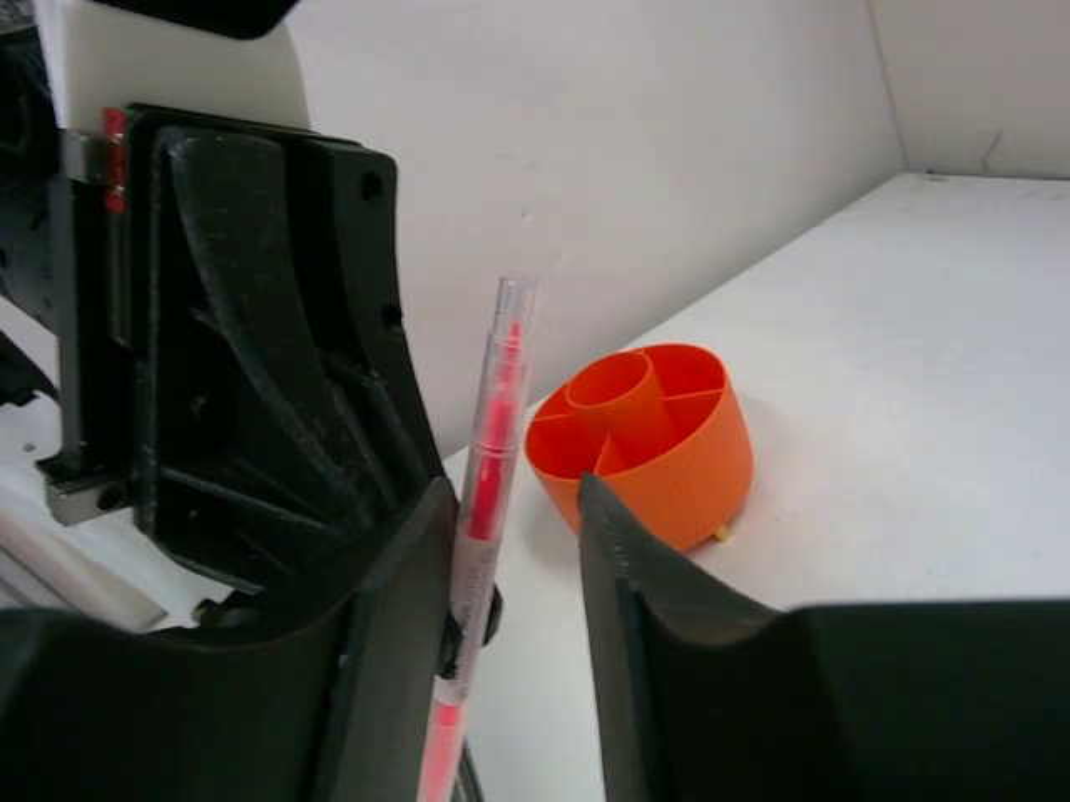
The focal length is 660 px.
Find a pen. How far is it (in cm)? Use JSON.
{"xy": [507, 360], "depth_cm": 12.7}
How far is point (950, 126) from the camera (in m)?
0.721
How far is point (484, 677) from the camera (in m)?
0.442
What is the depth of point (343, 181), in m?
0.154
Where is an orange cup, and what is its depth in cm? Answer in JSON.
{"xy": [647, 418], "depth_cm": 42.8}
